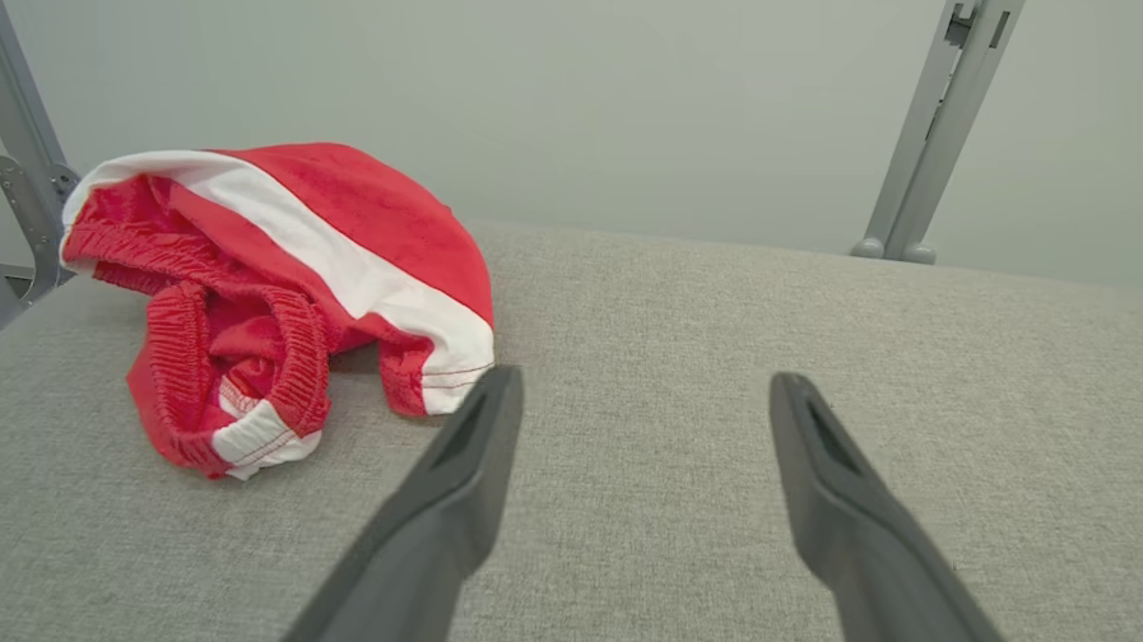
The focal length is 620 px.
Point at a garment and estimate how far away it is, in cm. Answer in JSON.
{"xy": [296, 254], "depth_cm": 28.1}
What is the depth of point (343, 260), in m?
0.29
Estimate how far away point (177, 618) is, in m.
0.19
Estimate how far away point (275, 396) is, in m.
0.21
